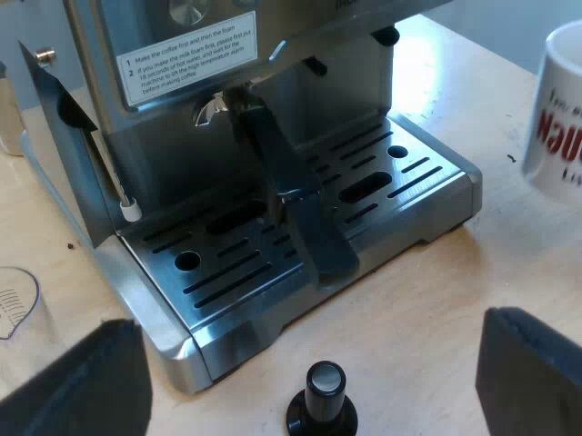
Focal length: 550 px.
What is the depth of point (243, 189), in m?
0.470
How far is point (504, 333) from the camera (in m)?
0.106
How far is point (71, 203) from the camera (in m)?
0.422
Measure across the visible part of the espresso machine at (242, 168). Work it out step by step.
Physical span ≈ 33.3 cm
Opposite edges: (61, 206), (423, 132)
Span in pixels = √((423 - 61)² + (206 - 132)²) = 369 px
